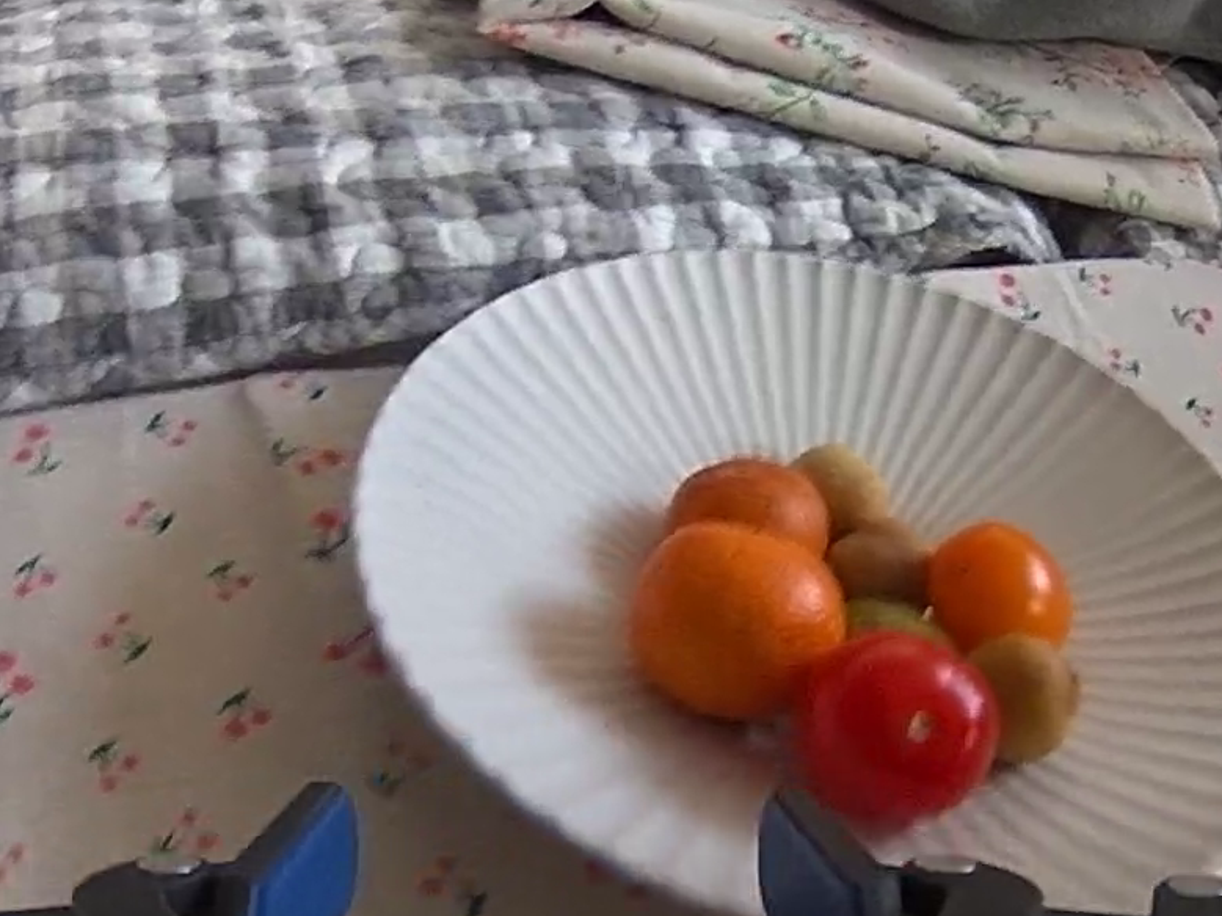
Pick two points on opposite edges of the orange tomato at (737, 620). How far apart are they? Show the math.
Real size ≈ 3.7 cm
Edge pixels: (708, 715), (764, 533)
Apparent size = √((764 - 708)² + (715 - 533)²) = 190 px
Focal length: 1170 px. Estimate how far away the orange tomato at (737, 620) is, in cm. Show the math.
Depth = focal length × real size / apparent size = 1170 × 3.7 / 190 = 22.8 cm
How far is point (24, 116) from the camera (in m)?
0.331
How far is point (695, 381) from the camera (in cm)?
30.9
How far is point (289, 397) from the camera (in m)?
0.322
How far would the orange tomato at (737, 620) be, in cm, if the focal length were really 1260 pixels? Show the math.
Depth = focal length × real size / apparent size = 1260 × 3.7 / 190 = 24.5 cm
